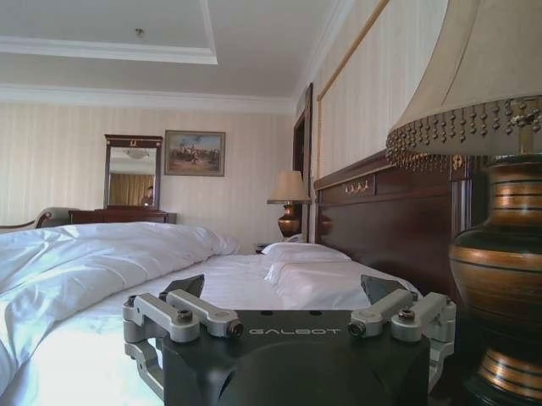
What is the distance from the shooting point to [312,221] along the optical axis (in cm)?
310.7

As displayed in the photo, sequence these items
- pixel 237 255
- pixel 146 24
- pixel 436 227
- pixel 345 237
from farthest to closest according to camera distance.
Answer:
pixel 146 24
pixel 237 255
pixel 345 237
pixel 436 227

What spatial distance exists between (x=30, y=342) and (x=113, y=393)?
247mm

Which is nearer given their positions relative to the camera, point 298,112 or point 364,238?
point 364,238

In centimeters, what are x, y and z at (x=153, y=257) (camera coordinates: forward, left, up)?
(149.0, 51.0, -23.7)

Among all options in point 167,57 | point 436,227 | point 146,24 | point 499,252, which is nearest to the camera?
point 499,252

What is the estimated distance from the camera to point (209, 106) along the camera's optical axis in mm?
4479

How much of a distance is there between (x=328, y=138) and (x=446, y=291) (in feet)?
6.142

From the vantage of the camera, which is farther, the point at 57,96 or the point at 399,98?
the point at 57,96

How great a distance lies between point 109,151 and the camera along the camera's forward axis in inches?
170.35

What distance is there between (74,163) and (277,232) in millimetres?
2821

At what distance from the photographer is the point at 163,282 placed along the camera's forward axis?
1.481m

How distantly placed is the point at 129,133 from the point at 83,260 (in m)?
3.618

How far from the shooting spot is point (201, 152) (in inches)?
175.29

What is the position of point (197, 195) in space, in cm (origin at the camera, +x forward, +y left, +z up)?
(444.1, 92.7, 12.3)

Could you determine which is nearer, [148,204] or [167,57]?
[167,57]

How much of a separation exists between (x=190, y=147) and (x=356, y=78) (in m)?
2.884

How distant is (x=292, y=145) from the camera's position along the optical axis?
454.9cm

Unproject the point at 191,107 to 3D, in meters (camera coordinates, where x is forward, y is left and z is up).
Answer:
(4.462, 1.014, 1.312)

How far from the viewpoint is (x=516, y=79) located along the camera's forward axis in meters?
0.387

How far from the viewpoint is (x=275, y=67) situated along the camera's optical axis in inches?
141.55

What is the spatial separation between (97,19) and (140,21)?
370 millimetres

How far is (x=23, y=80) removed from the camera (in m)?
4.090
